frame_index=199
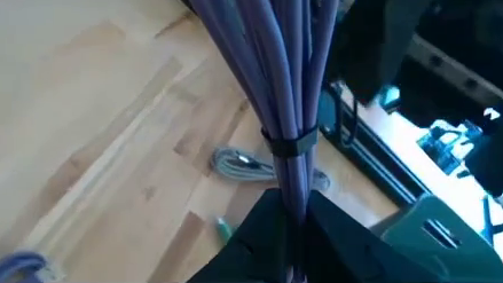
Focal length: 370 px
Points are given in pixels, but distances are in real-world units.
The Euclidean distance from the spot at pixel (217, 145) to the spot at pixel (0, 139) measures 18.8 centimetres.
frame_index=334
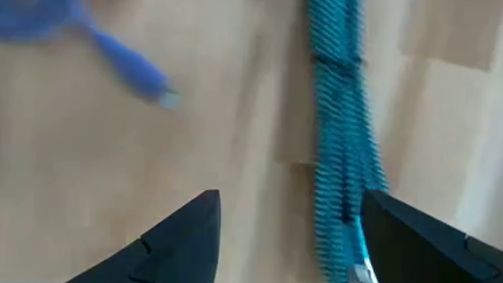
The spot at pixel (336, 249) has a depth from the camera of 14.3 centimetres.
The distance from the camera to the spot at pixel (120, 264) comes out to 6.4 centimetres.
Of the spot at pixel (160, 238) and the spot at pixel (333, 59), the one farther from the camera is the spot at pixel (333, 59).
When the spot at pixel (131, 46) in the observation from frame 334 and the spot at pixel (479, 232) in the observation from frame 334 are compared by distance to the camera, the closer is the spot at pixel (131, 46) in the observation from frame 334.
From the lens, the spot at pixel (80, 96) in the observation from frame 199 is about 31.7 centimetres away.
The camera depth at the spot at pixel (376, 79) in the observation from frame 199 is 13.8 centimetres.
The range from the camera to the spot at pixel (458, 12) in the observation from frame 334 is 14.8 centimetres.
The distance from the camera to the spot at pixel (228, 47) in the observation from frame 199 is 7.3 centimetres.
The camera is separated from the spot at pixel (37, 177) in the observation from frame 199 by 26.8 centimetres.
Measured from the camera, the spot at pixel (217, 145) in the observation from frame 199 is 38.8 centimetres away.
